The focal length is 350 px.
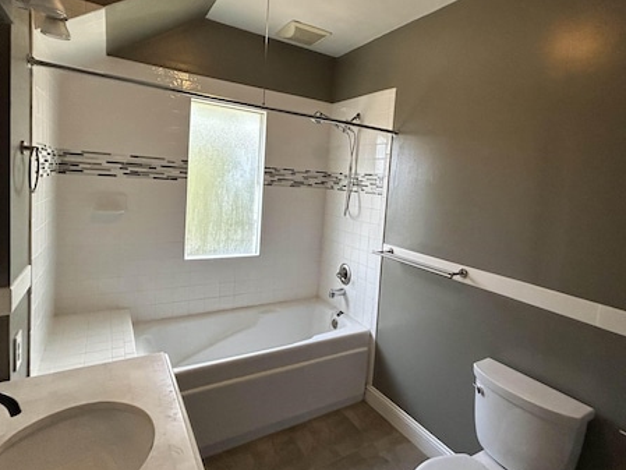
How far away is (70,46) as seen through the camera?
6.44ft

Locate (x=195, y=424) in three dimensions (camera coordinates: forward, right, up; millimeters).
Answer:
(2096, -606, -1017)

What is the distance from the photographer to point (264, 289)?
3112 mm

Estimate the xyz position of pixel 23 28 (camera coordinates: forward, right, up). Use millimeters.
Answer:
(1374, -1033, 757)

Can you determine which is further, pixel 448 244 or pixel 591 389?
pixel 448 244

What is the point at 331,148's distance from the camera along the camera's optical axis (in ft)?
10.1

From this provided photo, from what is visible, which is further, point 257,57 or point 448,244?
point 257,57

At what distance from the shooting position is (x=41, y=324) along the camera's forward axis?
2016mm

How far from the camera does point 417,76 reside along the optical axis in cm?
211

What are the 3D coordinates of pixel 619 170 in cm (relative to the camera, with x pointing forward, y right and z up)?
(119, 119, 25)

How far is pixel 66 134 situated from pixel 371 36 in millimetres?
2096

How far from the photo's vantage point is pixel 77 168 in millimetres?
2381

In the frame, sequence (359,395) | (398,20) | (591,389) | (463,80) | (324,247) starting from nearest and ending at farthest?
(591,389)
(463,80)
(398,20)
(359,395)
(324,247)

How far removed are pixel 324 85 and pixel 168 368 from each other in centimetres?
249

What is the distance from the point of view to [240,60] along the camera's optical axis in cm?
270

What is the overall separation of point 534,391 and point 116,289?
2567 mm

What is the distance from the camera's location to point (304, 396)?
2.38 m

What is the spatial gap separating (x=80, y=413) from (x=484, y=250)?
172 centimetres

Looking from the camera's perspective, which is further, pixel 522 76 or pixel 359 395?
pixel 359 395

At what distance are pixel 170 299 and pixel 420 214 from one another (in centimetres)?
192

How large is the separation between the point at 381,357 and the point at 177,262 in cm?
164

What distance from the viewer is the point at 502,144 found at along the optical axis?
1.62 metres

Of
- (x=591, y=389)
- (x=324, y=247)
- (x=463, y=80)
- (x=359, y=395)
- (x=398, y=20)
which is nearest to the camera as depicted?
(x=591, y=389)
